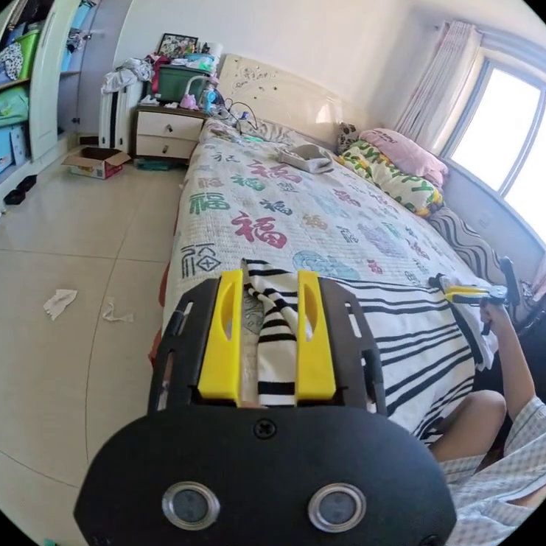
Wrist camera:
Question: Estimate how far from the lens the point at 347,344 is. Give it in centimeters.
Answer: 7.7 centimeters

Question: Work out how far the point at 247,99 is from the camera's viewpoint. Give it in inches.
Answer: 58.4 inches

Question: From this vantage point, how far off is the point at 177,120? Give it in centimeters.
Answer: 113.6 centimeters

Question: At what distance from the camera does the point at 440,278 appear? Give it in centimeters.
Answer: 51.3 centimeters

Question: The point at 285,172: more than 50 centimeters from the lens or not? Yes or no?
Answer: Yes

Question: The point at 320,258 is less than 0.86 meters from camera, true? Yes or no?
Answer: Yes

